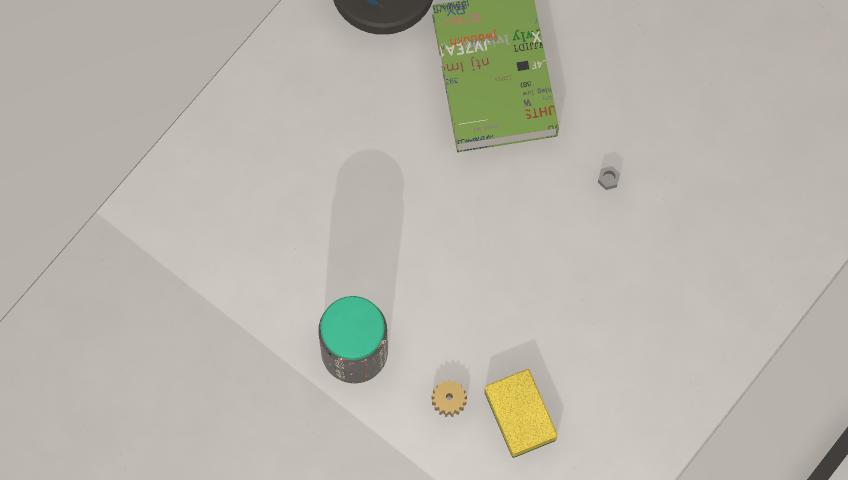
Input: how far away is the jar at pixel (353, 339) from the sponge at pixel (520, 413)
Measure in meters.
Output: Around 0.24 metres, point to point.
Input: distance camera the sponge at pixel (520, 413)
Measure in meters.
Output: The camera is 3.28 metres from the sponge at pixel (520, 413).
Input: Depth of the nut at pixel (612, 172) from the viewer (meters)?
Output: About 3.39 metres from the camera.
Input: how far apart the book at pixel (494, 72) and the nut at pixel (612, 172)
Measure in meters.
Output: roughly 0.20 metres
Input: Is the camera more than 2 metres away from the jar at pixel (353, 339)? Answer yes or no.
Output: yes
